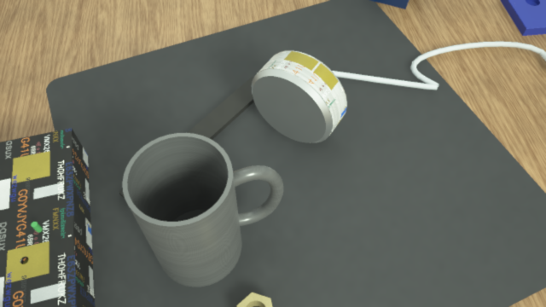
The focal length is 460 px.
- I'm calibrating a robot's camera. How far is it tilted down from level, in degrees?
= 55
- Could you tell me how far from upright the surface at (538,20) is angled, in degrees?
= 90
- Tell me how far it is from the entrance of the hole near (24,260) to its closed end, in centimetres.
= 0.5
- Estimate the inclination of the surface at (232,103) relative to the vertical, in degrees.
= 90
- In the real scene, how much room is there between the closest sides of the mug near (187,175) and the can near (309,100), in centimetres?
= 7.6
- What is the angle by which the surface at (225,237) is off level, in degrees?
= 90
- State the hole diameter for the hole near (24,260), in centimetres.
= 0.6
